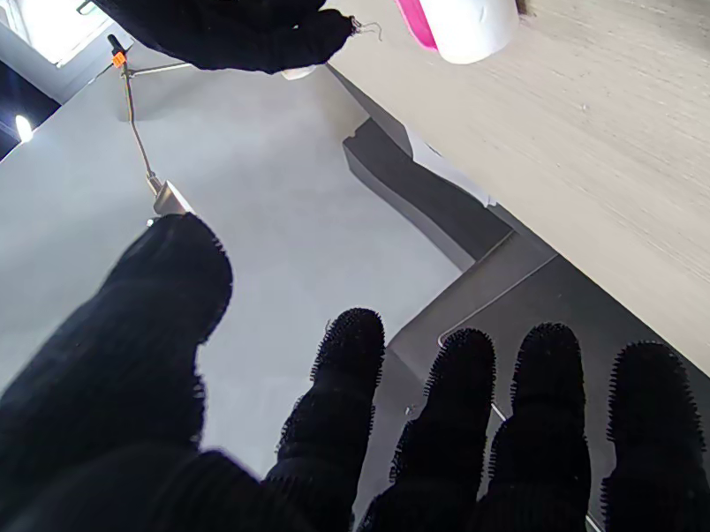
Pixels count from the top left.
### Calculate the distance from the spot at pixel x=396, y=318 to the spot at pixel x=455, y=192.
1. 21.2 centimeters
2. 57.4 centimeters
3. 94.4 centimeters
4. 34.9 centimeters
1

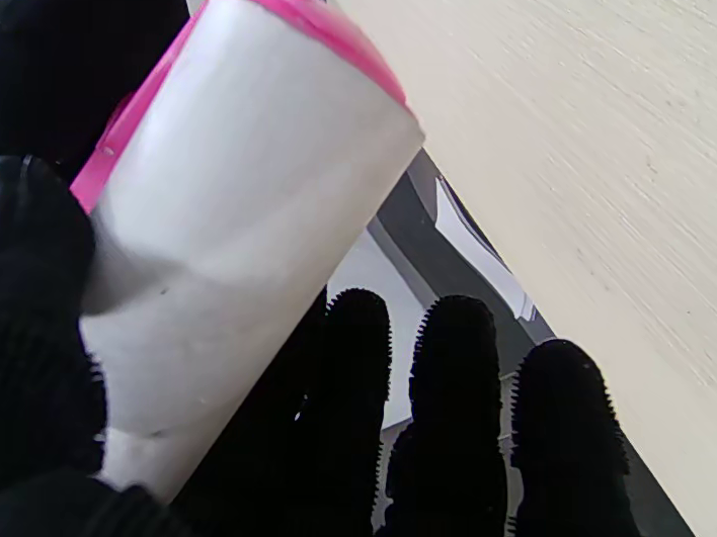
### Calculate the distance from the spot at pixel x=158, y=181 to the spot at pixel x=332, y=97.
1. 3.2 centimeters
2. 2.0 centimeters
1

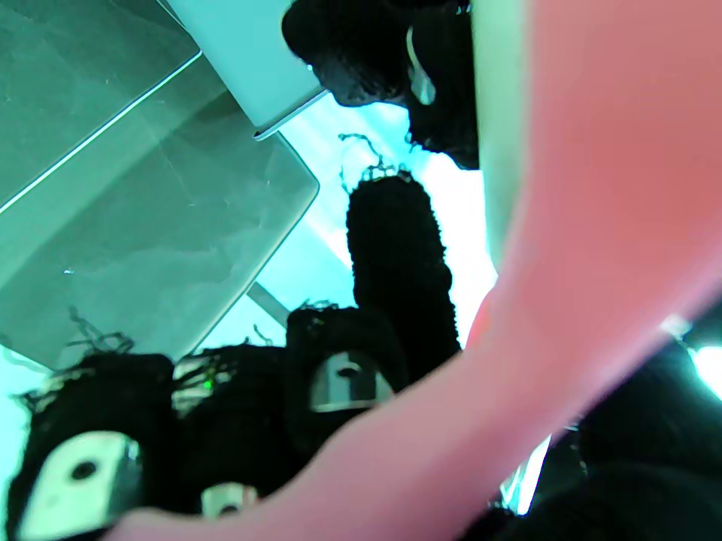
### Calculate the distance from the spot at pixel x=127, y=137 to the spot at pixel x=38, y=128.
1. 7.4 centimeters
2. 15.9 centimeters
1

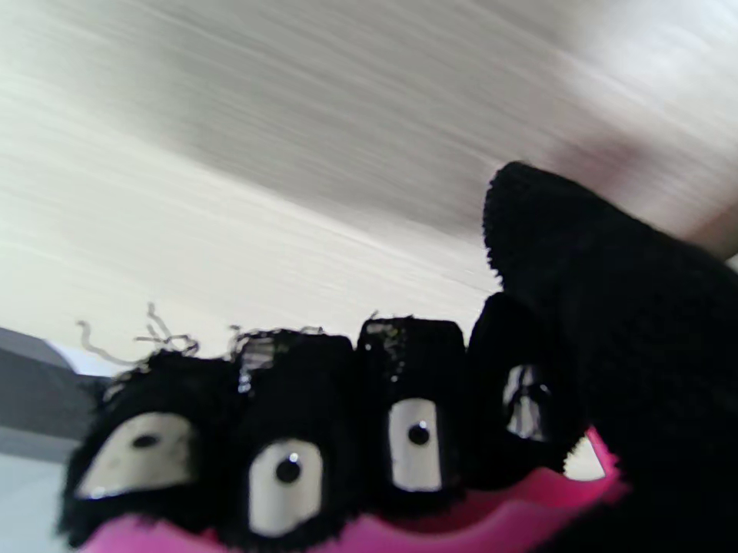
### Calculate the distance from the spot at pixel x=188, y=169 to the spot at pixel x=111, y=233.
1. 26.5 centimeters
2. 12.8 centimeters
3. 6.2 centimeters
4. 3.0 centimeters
3

